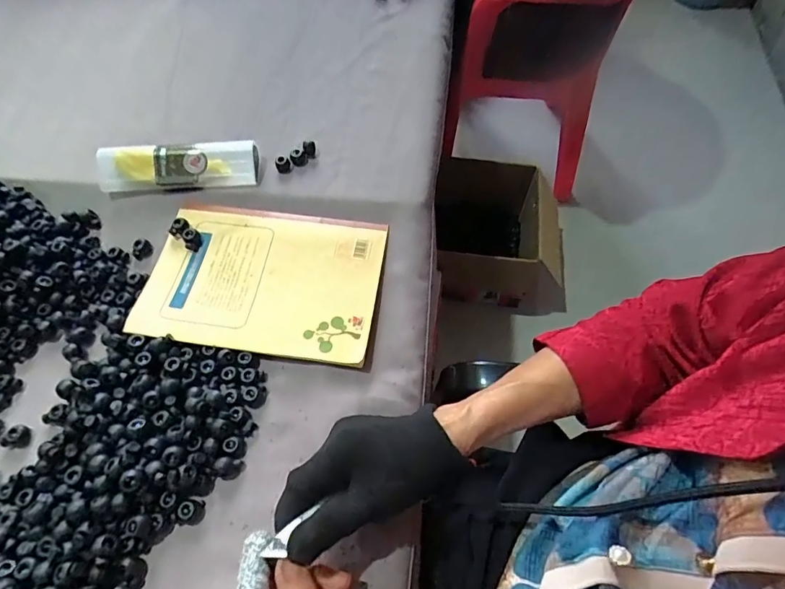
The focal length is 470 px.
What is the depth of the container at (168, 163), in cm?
46.4
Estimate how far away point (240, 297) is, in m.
0.422
